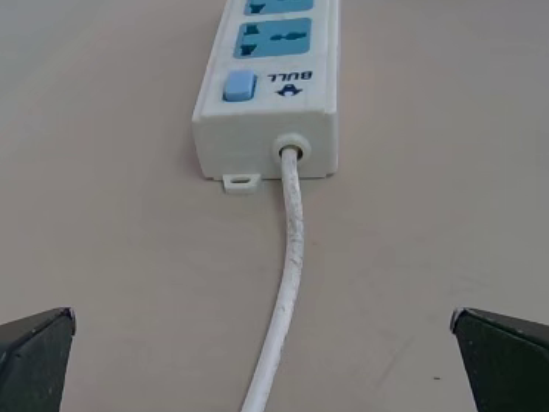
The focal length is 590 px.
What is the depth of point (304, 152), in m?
0.221
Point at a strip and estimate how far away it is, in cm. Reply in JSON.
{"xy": [272, 50], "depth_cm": 23.9}
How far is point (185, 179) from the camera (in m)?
0.248
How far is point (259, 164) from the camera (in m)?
0.232
